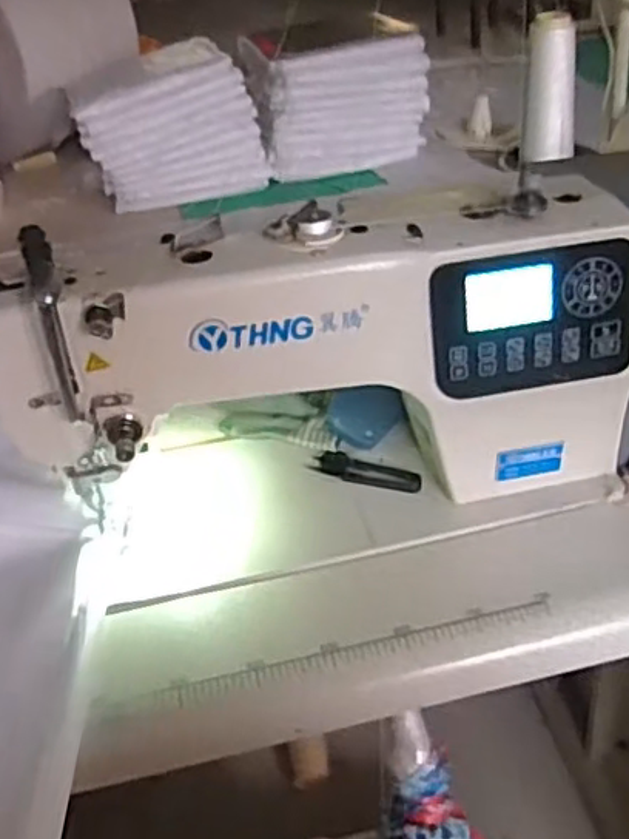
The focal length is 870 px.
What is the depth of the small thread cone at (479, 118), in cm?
112.9
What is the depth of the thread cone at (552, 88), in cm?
100.2
